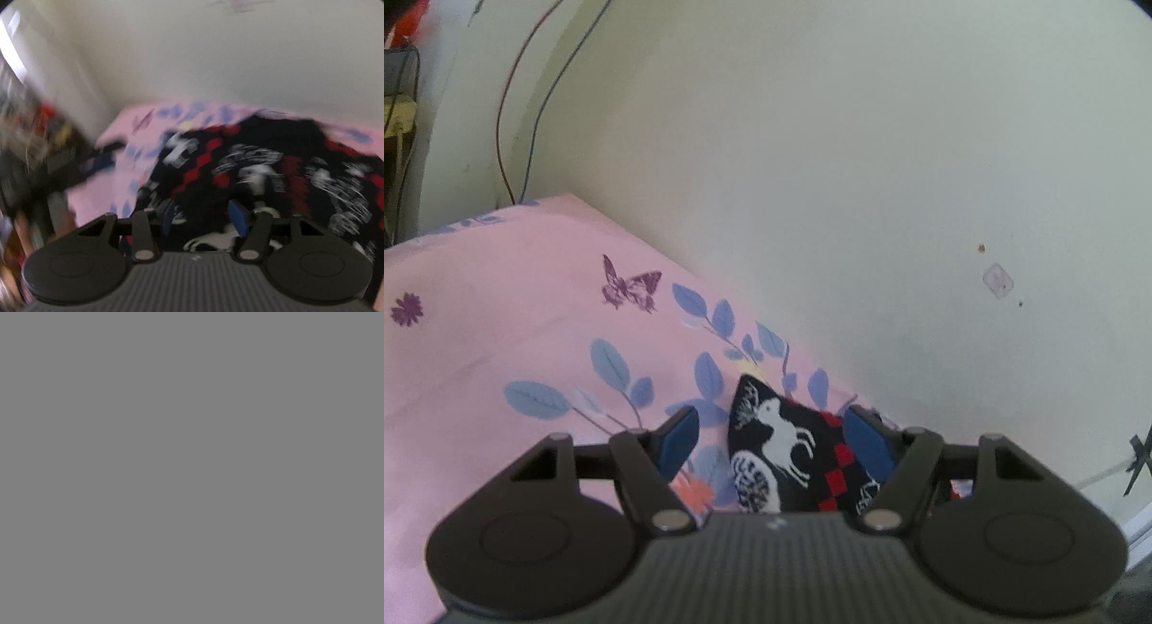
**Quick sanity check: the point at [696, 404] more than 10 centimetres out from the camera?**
yes

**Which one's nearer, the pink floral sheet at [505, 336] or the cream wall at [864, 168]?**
pink floral sheet

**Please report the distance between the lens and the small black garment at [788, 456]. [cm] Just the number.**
24.1

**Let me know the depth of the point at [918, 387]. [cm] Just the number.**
36.3

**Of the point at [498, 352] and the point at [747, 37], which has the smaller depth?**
point at [498, 352]

